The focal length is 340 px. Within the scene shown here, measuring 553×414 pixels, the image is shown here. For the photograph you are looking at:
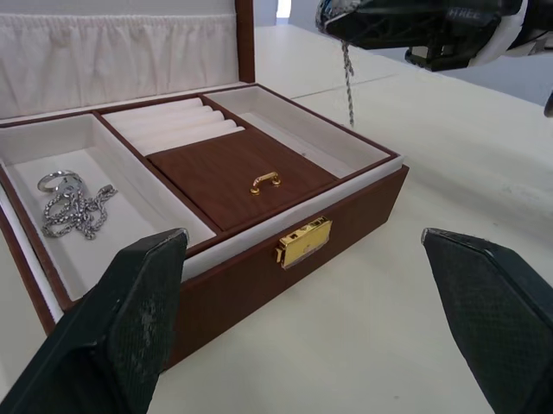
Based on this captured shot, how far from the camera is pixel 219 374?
0.160 m

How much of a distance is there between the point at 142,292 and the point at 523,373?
74 millimetres

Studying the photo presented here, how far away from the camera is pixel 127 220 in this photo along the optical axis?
199mm

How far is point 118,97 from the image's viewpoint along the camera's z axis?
0.864ft

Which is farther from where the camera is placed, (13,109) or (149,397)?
(13,109)

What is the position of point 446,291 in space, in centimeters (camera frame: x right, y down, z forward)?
(4.5, 2.2, 8.9)

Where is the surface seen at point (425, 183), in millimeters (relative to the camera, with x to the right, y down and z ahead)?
(144, -23, 326)

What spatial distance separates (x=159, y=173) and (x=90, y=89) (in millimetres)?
118

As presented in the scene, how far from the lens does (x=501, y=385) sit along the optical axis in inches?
2.66

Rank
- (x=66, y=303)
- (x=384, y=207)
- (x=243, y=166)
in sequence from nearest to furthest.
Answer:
(x=66, y=303), (x=243, y=166), (x=384, y=207)

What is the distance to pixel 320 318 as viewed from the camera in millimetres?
191

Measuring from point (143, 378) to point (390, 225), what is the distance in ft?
0.759

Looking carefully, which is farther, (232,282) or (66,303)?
(232,282)

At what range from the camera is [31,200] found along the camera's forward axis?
198 millimetres

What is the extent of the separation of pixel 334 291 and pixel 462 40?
176 millimetres

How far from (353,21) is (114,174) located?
17.7 centimetres

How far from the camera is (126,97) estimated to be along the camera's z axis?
26.7 centimetres

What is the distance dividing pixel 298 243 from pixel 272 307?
4.7 cm

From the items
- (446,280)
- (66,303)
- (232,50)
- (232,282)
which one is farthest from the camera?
(232,50)

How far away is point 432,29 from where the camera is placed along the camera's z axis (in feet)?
0.675

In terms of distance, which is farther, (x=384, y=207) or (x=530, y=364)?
(x=384, y=207)

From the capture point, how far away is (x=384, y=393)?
16.0 centimetres

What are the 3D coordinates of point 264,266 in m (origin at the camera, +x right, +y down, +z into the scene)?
(-0.005, 0.030, 0.170)
